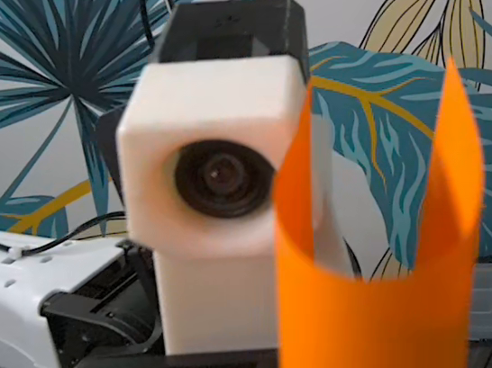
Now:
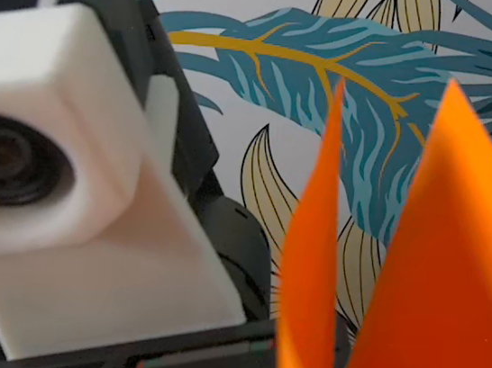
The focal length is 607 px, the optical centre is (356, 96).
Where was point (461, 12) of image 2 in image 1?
out of view
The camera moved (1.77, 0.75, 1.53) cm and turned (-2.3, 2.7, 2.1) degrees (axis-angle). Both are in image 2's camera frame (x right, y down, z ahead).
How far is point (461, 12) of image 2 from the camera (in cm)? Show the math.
Match in image 1: out of view, so can't triangulate
Depth by eye ≈ 71.1 cm
